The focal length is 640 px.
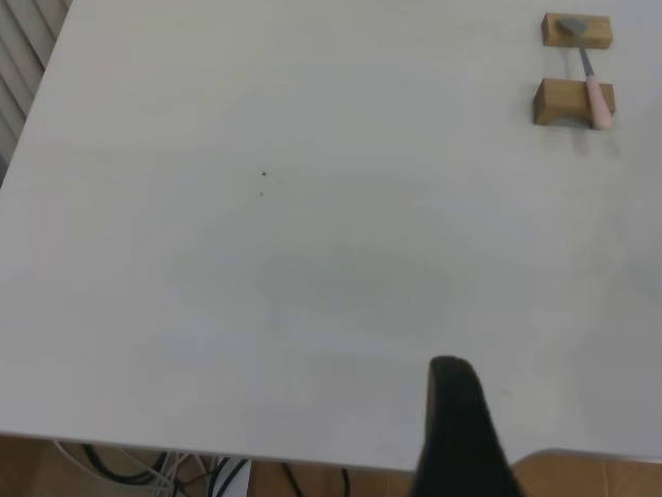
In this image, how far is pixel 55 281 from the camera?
51.0 cm

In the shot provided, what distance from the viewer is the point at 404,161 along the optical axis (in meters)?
0.562

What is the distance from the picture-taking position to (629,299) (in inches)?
19.71

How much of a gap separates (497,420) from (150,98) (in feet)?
1.339

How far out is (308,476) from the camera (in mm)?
1335

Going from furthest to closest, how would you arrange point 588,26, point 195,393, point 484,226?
point 588,26 → point 484,226 → point 195,393

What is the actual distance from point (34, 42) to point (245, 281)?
0.367 meters

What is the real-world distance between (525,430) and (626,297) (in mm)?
137

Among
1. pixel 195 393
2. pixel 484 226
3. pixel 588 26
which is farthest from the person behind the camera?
pixel 588 26

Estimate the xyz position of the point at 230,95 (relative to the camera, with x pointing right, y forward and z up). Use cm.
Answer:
(-9.2, 59.7, 14.1)

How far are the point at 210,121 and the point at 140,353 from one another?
0.220 m

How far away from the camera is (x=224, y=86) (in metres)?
0.602

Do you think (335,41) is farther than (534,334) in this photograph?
Yes

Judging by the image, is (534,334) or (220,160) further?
(220,160)

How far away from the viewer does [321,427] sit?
18.01 inches

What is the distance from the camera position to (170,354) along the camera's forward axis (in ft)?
1.582

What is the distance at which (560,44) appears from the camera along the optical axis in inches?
24.54

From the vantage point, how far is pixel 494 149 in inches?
22.36

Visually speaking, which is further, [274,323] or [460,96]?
[460,96]

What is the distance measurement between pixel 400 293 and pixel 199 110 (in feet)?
0.825

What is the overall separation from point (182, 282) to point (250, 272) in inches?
2.11

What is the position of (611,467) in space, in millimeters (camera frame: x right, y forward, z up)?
(591, 1360, -462)

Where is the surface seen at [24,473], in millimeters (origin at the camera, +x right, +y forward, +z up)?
(-638, 1359, -470)
